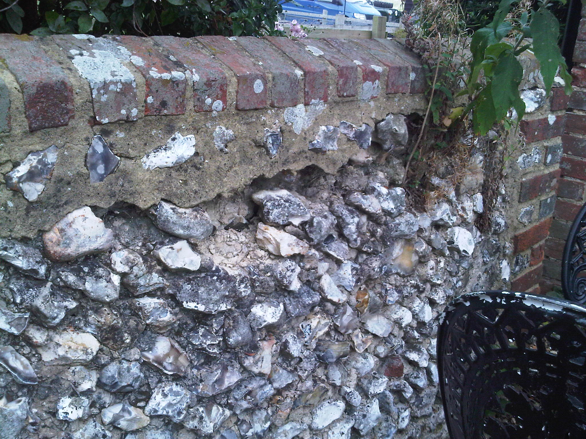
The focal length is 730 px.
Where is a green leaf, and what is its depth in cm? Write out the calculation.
Position in the image: (546, 44)
Opposite edges: (542, 7), (548, 93)
Size in pixels = sqrt((548 - 542)^2 + (93 - 7)^2) = 86 px
Physical size ≈ 17.1 cm
Distance from the camera = focal length * physical size / size in pixels = 730 * 17.1 / 86 = 145.2 cm
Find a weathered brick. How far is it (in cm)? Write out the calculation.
Position in the image: (103, 76)
Opposite edges: (77, 36), (131, 119)
Size in pixels = sqrt((131 - 77)^2 + (119 - 36)^2) = 99 px
Physical size ≈ 17.0 cm
Distance from the camera = focal length * physical size / size in pixels = 730 * 17.0 / 99 = 125.4 cm
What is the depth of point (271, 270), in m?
1.497
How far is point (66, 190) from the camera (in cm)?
123.9
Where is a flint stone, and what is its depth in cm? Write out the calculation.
Position in the image: (77, 236)
Opposite edges: (44, 245), (109, 229)
Size in pixels = sqrt((109 - 44)^2 + (245 - 229)^2) = 67 px
Physical size ≈ 11.4 cm
Distance from the camera = focal length * physical size / size in pixels = 730 * 11.4 / 67 = 124.2 cm
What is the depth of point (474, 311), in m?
1.309
